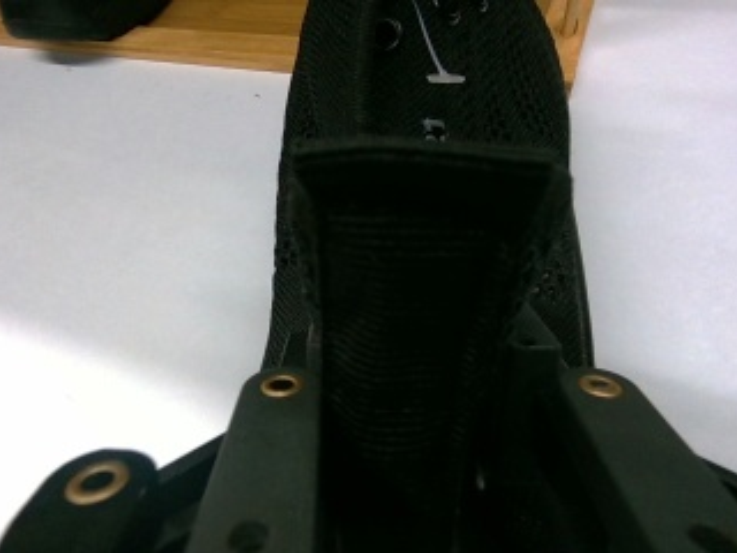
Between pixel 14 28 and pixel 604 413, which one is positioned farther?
pixel 14 28

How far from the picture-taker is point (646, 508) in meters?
0.051

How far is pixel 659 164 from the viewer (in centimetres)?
19.1

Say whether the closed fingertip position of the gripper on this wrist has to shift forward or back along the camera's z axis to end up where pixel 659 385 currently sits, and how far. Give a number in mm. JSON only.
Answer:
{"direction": "forward", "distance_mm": 31}

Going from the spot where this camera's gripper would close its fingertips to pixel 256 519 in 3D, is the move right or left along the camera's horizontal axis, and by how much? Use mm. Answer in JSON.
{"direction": "left", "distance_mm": 19}

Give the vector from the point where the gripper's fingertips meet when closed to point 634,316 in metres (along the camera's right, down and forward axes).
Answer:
(0.075, 0.006, 0.045)

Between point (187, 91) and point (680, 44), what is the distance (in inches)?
9.74

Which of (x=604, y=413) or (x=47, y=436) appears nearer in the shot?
(x=604, y=413)

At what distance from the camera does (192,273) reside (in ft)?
0.638

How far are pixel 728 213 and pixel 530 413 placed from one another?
147mm

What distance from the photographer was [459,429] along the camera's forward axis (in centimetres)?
7.2

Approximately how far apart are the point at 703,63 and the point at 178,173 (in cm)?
24.2

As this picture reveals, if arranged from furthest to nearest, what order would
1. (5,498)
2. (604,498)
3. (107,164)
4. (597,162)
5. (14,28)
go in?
1. (14,28)
2. (107,164)
3. (597,162)
4. (5,498)
5. (604,498)

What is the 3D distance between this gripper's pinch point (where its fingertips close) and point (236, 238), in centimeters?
11.1

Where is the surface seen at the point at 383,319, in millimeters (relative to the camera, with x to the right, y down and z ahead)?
(2, 6, 65)

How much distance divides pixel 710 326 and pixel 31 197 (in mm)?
286

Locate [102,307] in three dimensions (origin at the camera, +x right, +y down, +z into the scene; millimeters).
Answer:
(-102, 12, 191)

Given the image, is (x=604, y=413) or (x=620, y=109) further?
(x=620, y=109)

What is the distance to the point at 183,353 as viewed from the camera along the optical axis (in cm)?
17.4

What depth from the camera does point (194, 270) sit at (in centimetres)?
19.5

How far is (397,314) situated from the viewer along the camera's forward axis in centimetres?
6.5

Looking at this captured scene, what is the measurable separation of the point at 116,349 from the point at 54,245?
2.80 inches

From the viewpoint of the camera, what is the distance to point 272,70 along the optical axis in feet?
0.888

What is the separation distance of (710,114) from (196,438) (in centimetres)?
23.0

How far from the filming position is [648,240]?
0.566 ft

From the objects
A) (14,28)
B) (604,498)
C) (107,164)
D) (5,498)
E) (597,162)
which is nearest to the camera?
(604,498)

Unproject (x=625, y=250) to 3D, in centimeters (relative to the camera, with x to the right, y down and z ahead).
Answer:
(8.8, -0.9, 17.2)
